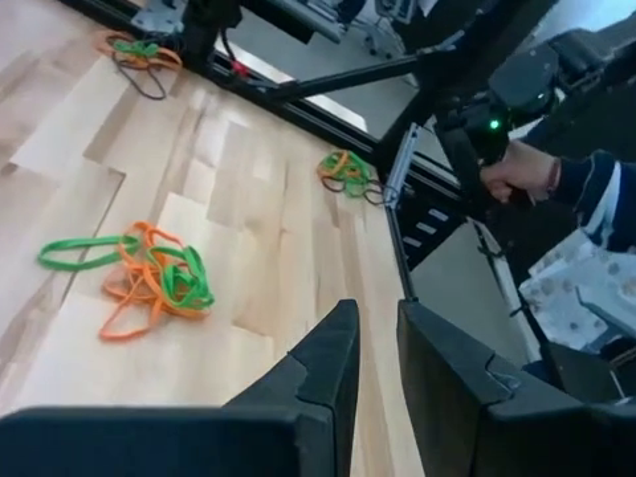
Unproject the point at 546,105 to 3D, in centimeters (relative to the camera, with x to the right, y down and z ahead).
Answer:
(23.2, -13.5, 42.3)

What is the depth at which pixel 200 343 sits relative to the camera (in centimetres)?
36.6

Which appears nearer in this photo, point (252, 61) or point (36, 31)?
point (36, 31)

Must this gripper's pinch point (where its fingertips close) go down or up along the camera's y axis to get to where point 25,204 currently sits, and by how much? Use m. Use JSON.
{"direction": "up", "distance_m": 0.048}

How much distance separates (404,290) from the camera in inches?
22.75

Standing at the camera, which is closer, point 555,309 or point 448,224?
point 448,224

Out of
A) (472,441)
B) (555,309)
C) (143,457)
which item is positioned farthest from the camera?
(555,309)

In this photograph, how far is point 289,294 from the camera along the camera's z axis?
45.9 cm

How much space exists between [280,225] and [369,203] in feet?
0.678

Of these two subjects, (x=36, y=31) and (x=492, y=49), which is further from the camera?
(x=492, y=49)

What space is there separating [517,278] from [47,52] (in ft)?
9.335

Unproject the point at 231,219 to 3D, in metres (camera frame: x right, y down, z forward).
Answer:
(-0.097, -0.022, 0.489)

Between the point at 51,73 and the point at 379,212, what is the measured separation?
1.518 ft

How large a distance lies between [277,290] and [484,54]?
0.508m

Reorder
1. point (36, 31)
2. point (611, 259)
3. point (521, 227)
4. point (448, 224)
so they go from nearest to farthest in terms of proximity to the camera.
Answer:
1. point (36, 31)
2. point (448, 224)
3. point (611, 259)
4. point (521, 227)

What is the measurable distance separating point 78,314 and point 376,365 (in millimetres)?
286

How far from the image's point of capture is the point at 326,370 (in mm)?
69

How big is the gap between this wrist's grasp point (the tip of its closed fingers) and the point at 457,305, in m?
2.392

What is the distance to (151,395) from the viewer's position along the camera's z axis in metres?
0.317

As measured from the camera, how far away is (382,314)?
519mm

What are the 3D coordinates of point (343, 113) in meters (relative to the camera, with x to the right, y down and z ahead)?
(0.053, -0.251, 0.863)

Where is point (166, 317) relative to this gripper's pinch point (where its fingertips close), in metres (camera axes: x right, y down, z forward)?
(-0.142, 0.046, 0.257)

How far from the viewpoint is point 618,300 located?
201.8cm

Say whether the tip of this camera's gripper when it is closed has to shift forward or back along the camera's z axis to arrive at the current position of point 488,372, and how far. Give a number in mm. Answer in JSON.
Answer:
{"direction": "back", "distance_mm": 43}

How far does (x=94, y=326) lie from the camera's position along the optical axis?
0.329 m

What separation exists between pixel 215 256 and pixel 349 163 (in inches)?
13.41

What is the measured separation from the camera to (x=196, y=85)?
64.0 centimetres
